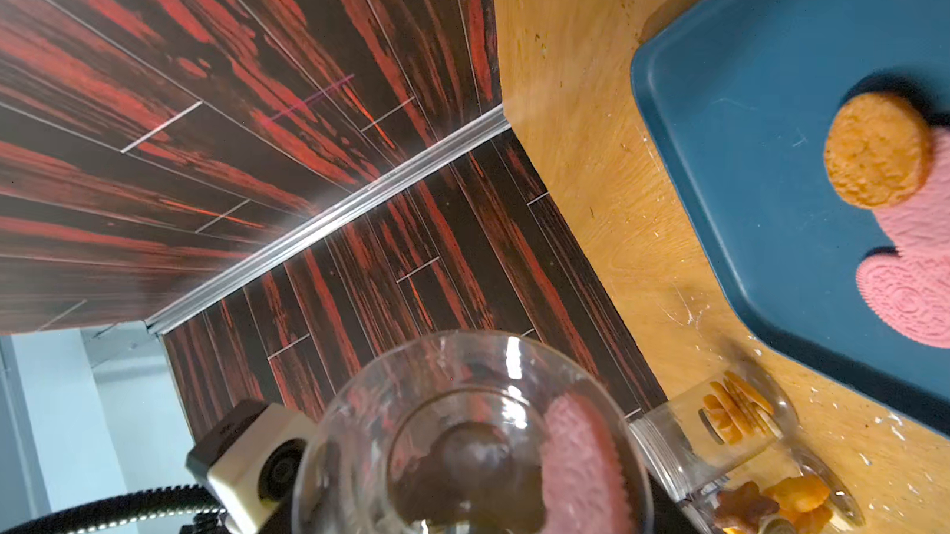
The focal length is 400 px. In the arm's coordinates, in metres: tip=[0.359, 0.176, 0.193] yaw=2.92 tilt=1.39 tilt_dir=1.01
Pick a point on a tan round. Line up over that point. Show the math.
Tan round: at (877, 148)
Where the gripper would land: right of the picture
Gap right in the picture ≈ 0.003 m
Gap up in the picture ≈ -0.062 m
Picture right, in the arm's axes = (cos(yaw), sin(yaw)) = (cos(2.92), sin(2.92)) = (-0.976, 0.220)
Picture up, in the arm's axes = (-sin(yaw), cos(yaw)) = (-0.220, -0.976)
Move = gap right · picture right + gap up · picture up = 0.003 · (-0.976, 0.220) + (-0.062) · (-0.220, -0.976) = (0.011, 0.061) m
New position = tip + move = (0.359, 0.176) + (0.011, 0.061) = (0.370, 0.237) m
Distance to move = √(0.011² + 0.061²) = 0.062 m
Lined up to begin with (within 0.02 m)? 0.062 ≥ 0.02, so no
